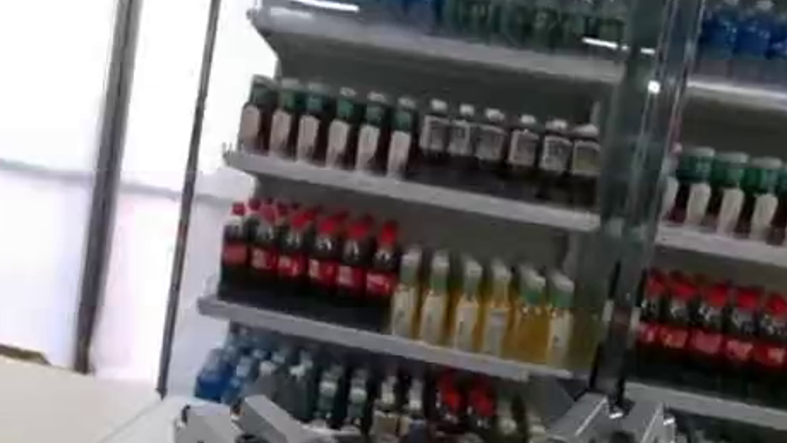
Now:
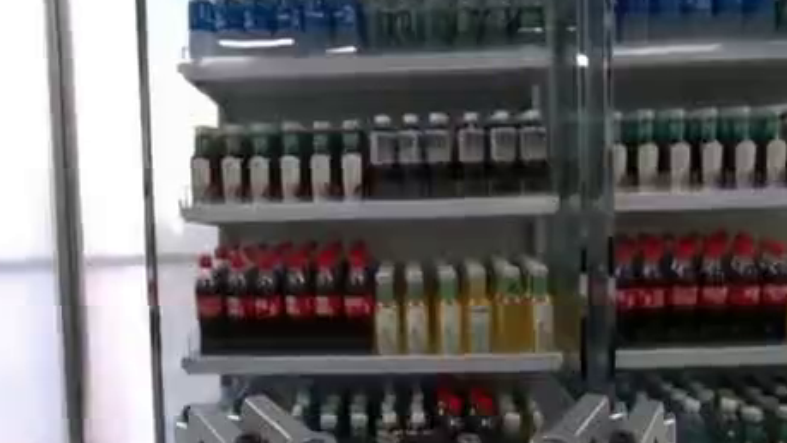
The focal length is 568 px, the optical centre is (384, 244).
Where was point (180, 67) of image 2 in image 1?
[250, 12]
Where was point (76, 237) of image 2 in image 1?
[116, 157]
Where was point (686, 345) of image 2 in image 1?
[696, 392]
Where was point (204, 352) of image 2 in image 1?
[220, 297]
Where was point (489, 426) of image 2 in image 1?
[486, 427]
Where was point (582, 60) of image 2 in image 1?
[653, 85]
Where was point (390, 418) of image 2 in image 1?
[388, 398]
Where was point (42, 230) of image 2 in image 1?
[85, 147]
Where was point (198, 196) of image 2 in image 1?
[242, 143]
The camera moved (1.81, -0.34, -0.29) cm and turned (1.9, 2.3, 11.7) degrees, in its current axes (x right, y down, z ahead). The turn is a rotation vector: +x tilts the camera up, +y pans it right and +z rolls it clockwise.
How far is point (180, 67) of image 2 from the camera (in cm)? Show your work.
Match in image 1: (250, 12)
Lens distortion: small
Corrected for the turn = (250, 12) rotated by (-1.9, -2.3, -11.7) degrees = (185, 65)
Disparity in x = 185 - 180 = 5 px, too small to triangulate
Estimated depth ≈ 136.8 cm
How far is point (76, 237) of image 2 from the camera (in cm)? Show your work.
Match in image 1: (116, 157)
Lens distortion: small
Corrected for the turn = (116, 157) rotated by (-1.9, -2.3, -11.7) degrees = (78, 234)
Disparity in y = 234 - 237 = -3 px, too small to triangulate
Estimated depth ≈ 197.5 cm
